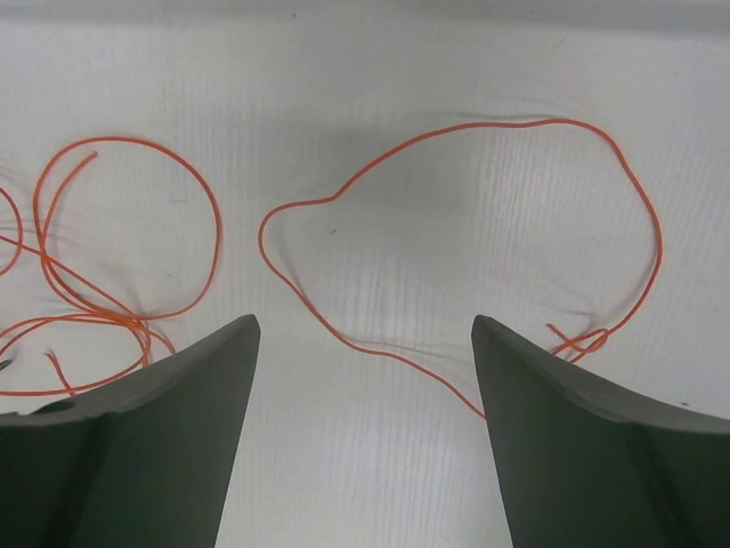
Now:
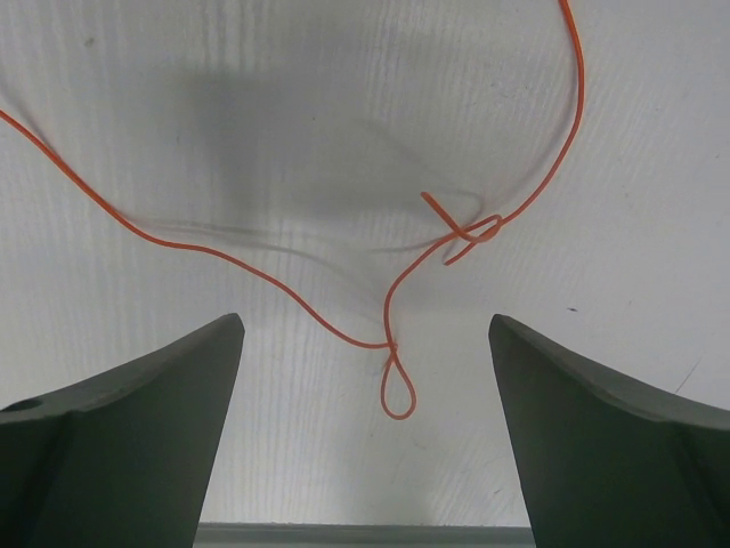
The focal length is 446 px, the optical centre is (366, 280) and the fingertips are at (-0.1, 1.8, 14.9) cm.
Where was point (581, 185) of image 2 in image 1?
[672, 302]
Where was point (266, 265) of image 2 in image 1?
[429, 365]
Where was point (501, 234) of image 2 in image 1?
[608, 343]
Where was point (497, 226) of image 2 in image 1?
[605, 336]
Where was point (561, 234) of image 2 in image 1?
[662, 341]
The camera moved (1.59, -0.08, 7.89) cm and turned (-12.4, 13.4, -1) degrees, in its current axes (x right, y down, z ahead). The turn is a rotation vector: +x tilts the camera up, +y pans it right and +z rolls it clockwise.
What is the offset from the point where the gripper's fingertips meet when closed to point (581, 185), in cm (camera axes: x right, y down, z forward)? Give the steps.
In image 1: (672, 302)
Lens distortion: too large to triangulate
Depth ~ 17.7 cm
Right of the camera = (x - centre x) * depth / focal length = (581 - 366) * 17.7 / 446 = 8.5 cm
Down from the camera = (y - centre y) * depth / focal length = (185 - 280) * 17.7 / 446 = -3.8 cm
Offset = (right, down, depth) - fingertips = (8.5, -3.8, 17.7) - (-0.1, 1.8, 14.9) = (8.6, -5.6, 2.8) cm
Would closing now pinch that exact spot? no
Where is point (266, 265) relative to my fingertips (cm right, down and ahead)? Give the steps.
In image 1: (429, 365)
Lens distortion: small
Corrected for the turn = (429, 365) rotated by (12.4, -13.4, 1) degrees = (323, 267)
Parallax in x = 323 - 266 = 57 px
Pixels from centre = 323 - 366 = -43 px
Depth = (focal length * move right - pixels from centre * move ahead) / parallax = (446 * 1.59 - (-43) * 7.89) / 57 = (709.14 - (-339.27)) / 57 = 1048.41 / 57 = 18.4 cm
Right of the camera = (x - centre x) * depth / focal length = (266 - 366) * 18.4 / 446 = -4.1 cm
Down from the camera = (y - centre y) * depth / focal length = (265 - 280) * 18.4 / 446 = -0.6 cm
Offset = (right, down, depth) - fingertips = (-4.1, -0.6, 18.4) - (-0.1, 1.8, 14.9) = (-4.0, -2.4, 3.5) cm
Would closing now pinch that exact spot? no
